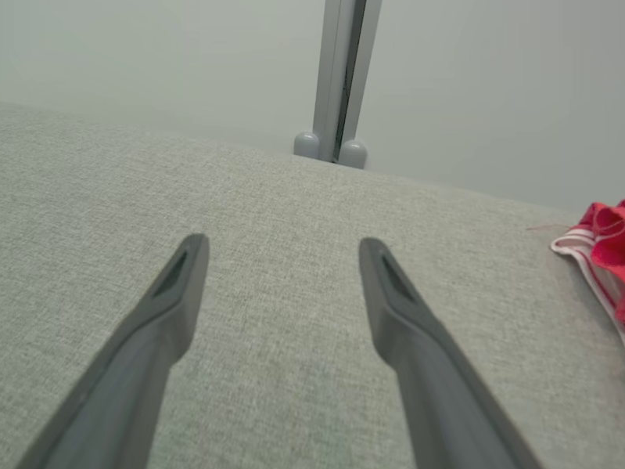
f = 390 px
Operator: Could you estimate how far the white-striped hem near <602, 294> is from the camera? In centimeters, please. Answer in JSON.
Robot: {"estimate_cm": 19.5}
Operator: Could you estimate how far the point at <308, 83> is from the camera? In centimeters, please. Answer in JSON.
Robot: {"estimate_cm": 52.4}
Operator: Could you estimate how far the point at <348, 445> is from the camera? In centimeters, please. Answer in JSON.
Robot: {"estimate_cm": 12.8}
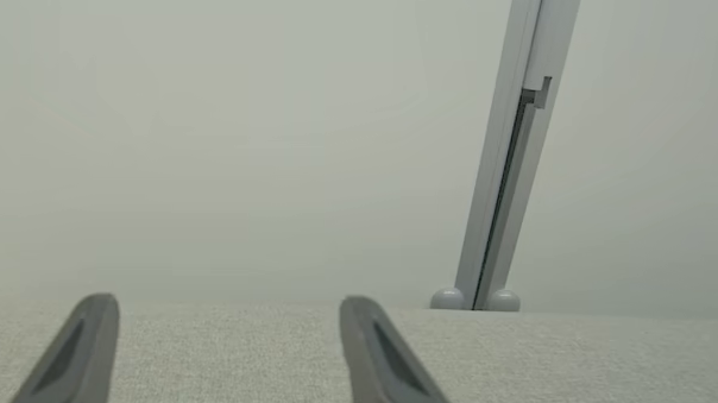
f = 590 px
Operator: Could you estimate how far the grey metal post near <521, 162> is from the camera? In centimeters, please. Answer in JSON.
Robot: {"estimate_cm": 73.7}
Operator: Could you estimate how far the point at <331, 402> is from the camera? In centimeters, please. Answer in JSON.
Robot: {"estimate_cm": 32.4}
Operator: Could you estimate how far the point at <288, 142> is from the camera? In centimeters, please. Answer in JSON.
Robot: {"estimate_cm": 68.5}
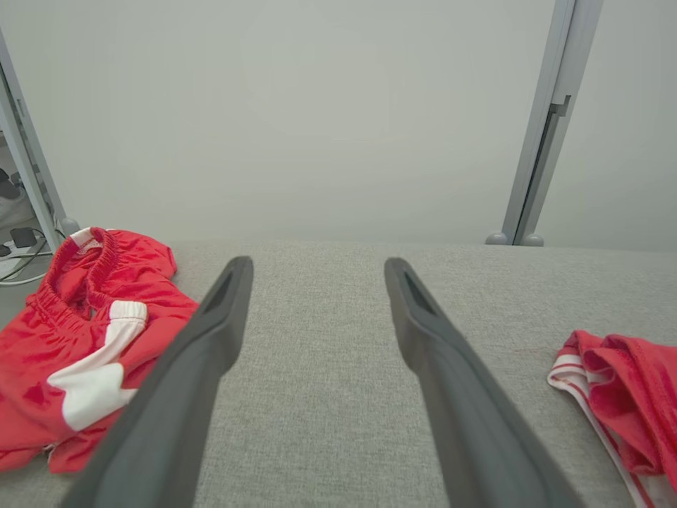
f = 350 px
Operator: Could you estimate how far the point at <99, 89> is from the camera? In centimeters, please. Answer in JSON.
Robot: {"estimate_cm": 63.3}
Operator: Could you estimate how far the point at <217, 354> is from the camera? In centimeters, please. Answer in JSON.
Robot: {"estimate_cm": 7.6}
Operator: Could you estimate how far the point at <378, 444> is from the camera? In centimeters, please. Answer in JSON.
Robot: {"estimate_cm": 20.1}
